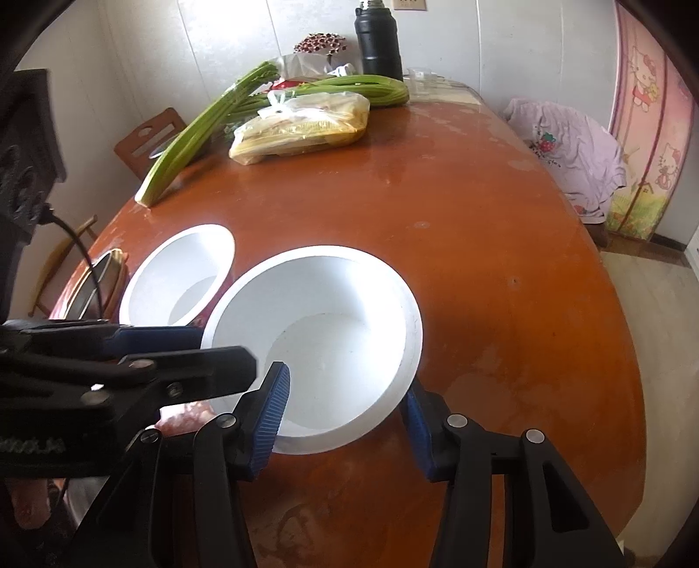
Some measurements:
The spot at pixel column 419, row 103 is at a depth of 47 cm.
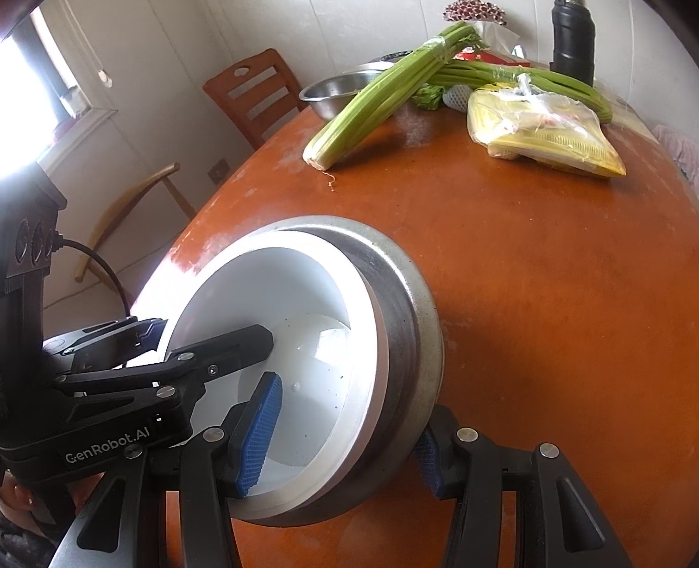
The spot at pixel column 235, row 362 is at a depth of 11 cm.
